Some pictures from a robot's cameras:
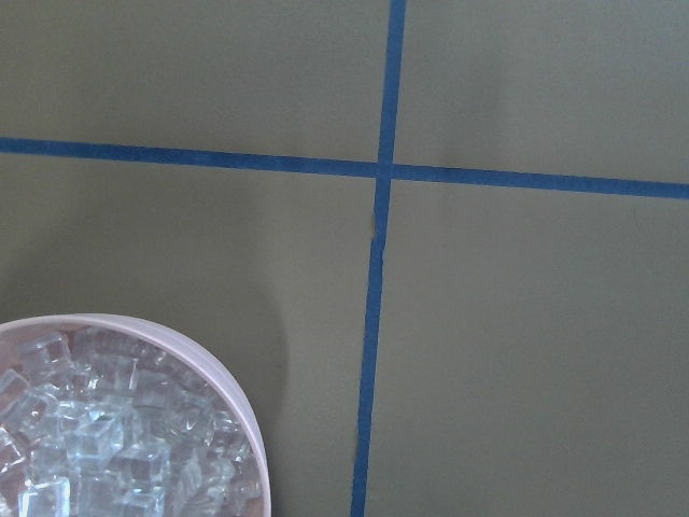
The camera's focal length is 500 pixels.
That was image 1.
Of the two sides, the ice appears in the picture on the left.
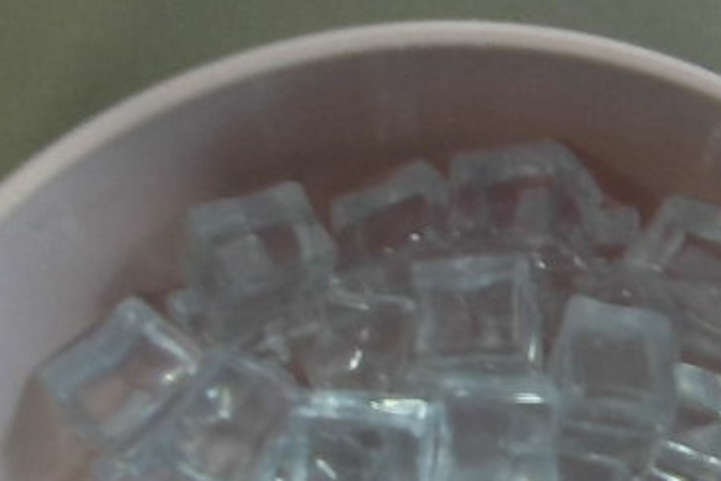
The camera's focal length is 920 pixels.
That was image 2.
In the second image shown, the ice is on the left.
